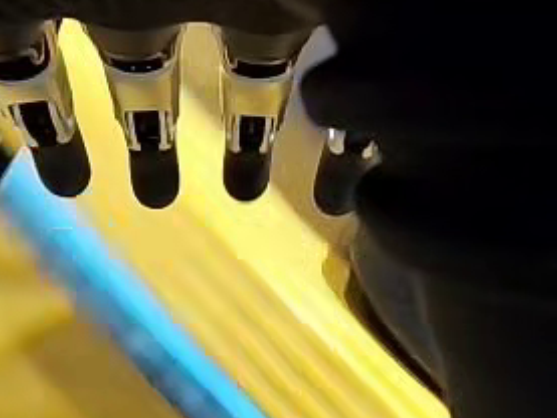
Prompt: What's the distance from my viewpoint to the point at 11,354? I need it in inches.
Response: around 20.7 inches

Prompt: What's the distance from my viewpoint to the point at 455,324? I need it in inches.
Response: around 2.5 inches

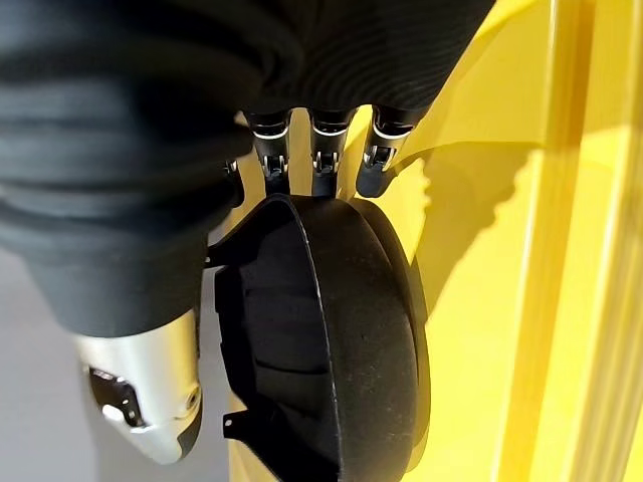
Prompt: What's the distance from my viewpoint to the point at 19,19? I need it in inches.
Response: around 1.3 inches

Prompt: What's the distance from my viewpoint to the point at 448,202? I need it in inches.
Response: around 6.1 inches

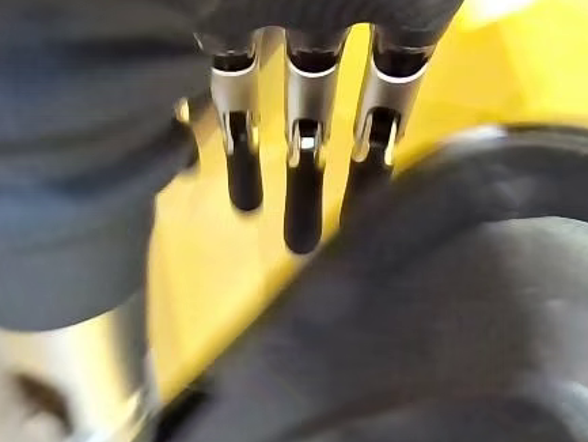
Prompt: What's the distance from my viewpoint to the point at 141,431? I need it in inches.
Response: around 4.1 inches

Prompt: What's the distance from my viewpoint to the point at 145,411? I need it in inches.
Response: around 4.1 inches

